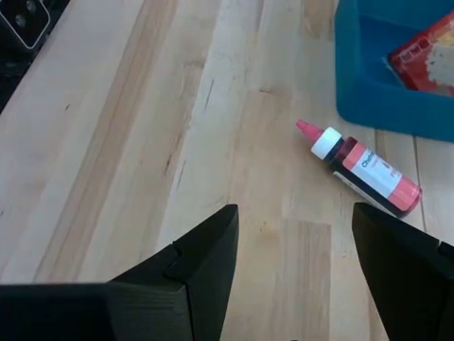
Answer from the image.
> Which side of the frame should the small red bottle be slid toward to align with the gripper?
left
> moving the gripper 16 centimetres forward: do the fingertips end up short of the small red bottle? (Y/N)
N
